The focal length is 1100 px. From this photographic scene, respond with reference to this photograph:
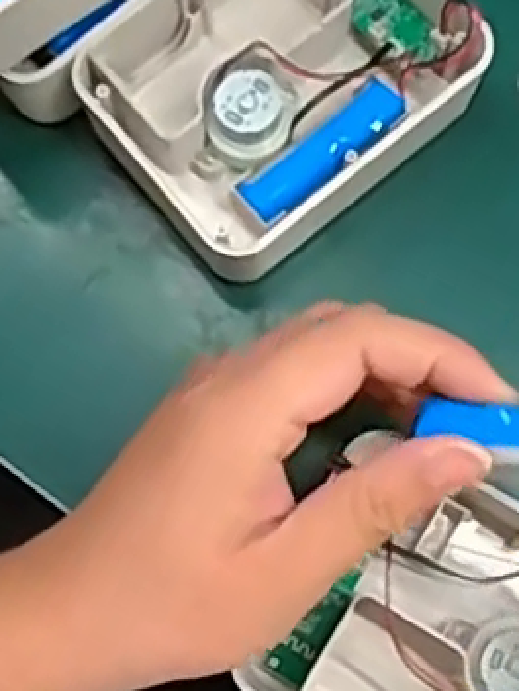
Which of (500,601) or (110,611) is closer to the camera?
(110,611)

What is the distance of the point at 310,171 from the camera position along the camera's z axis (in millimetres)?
393

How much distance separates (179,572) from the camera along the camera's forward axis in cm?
30.4

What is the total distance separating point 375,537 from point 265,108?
0.542 feet

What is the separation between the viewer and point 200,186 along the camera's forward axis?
419 mm

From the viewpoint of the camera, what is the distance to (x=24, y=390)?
1.359 ft

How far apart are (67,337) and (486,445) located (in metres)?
0.179

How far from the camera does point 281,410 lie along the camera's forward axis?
11.91 inches

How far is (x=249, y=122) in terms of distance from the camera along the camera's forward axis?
0.392 meters

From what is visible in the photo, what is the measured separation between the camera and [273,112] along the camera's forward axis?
15.54 inches

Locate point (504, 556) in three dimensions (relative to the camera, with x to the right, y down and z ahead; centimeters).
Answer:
(8.5, 7.3, 37.9)

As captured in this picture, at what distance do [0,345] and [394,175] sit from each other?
163 millimetres

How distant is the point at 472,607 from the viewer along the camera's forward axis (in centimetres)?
38.8

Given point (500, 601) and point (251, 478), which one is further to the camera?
point (500, 601)

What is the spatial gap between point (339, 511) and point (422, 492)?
0.93 inches

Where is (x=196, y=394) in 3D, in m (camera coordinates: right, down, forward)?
(-0.018, 0.014, 0.311)

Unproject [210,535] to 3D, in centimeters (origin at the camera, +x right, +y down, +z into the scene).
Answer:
(-1.3, 5.2, 30.2)

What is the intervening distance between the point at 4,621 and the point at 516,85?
27.3 cm

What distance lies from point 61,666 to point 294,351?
113 mm

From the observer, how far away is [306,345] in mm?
303
